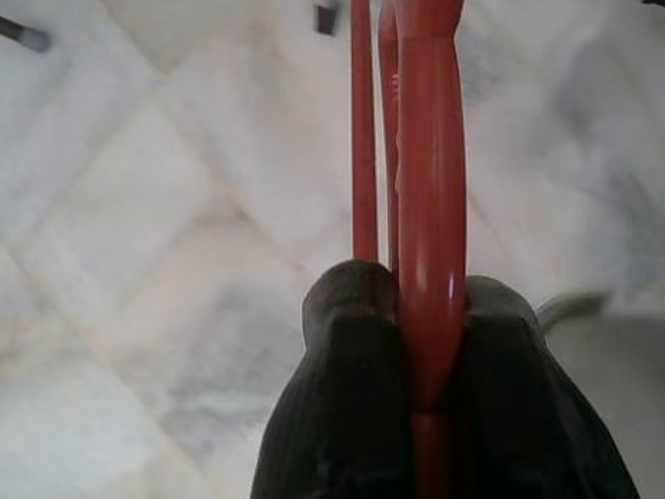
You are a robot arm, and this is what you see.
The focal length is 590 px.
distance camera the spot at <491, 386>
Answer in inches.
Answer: About 2.5 in.
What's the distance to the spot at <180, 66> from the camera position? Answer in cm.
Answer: About 68.3 cm.
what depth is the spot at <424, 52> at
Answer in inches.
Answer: About 2.8 in.
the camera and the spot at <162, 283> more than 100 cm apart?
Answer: No.
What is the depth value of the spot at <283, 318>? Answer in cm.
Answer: About 68.2 cm.
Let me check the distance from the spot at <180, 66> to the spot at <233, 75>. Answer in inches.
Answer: About 2.6 in.
